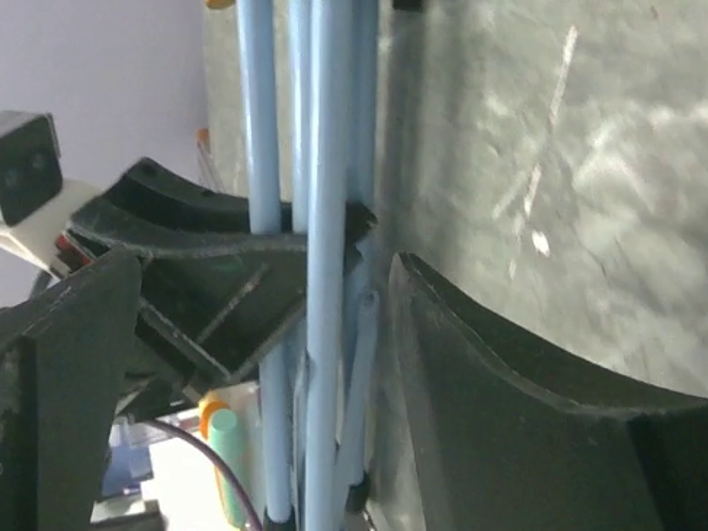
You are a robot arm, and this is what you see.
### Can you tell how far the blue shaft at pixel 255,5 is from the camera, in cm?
Estimated at 22.7 cm.

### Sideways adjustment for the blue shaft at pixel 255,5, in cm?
Should be 0.6 cm left.

